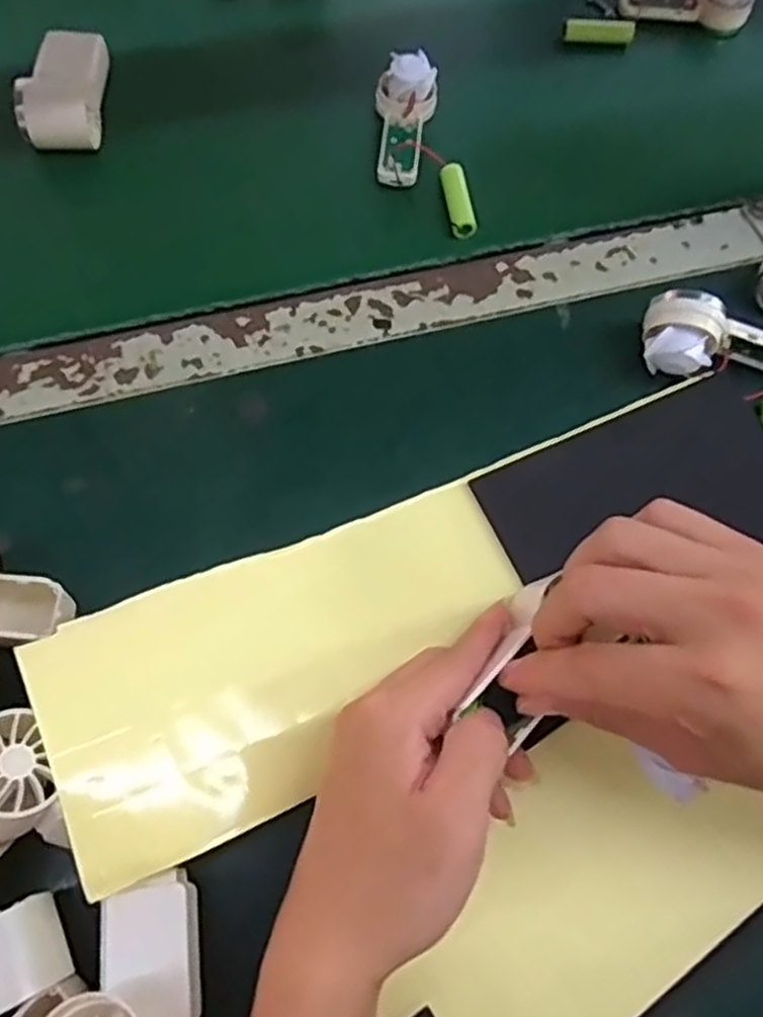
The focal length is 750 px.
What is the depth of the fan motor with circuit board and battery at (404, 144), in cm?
48.3
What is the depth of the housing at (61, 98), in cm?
48.6
